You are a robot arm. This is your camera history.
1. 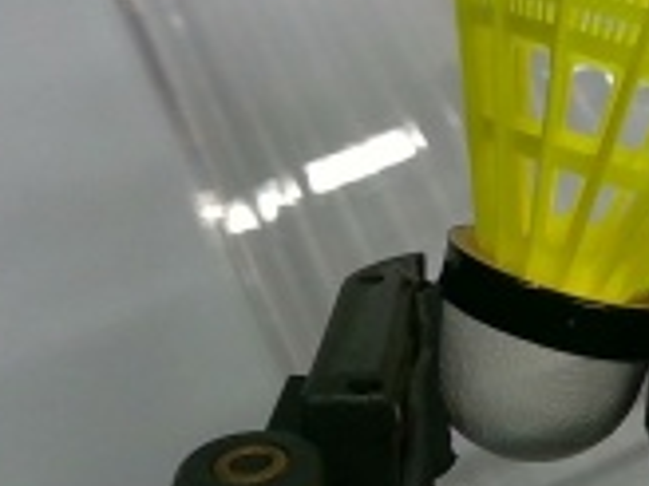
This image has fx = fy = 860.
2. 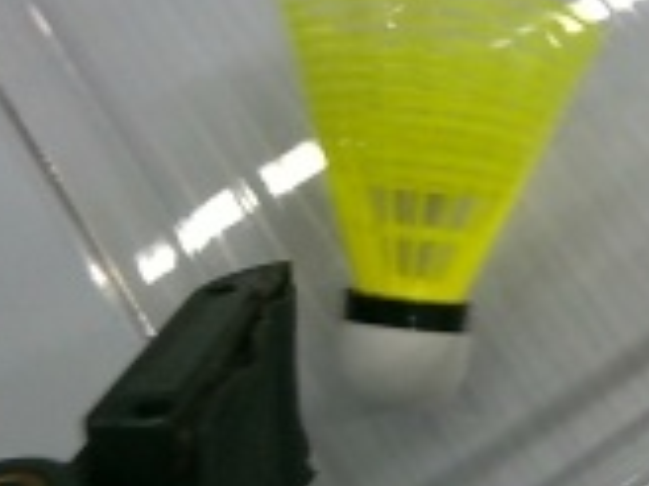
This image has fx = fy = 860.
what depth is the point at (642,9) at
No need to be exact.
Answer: 21 cm
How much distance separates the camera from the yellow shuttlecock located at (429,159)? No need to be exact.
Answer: 17 cm
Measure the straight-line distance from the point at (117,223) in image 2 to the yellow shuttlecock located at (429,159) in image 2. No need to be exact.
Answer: 8 cm
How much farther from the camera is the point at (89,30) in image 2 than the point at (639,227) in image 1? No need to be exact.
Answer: 14 cm
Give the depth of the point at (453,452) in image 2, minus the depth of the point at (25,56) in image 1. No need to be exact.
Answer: -4 cm
